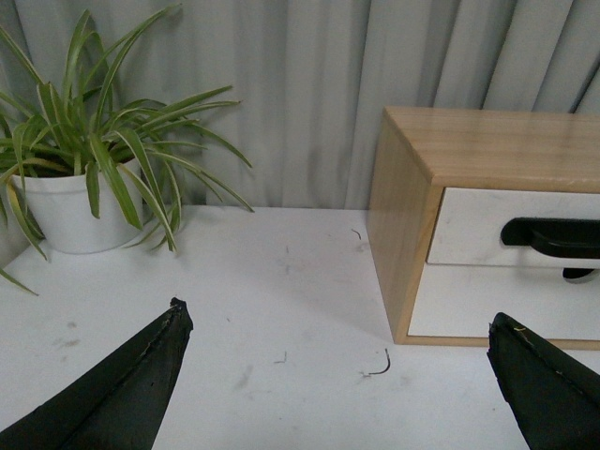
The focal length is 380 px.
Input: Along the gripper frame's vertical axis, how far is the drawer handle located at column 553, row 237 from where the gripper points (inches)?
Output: Down 4.0 inches
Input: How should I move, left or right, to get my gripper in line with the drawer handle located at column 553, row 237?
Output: Right
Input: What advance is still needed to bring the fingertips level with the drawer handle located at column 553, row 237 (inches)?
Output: 8.0 inches
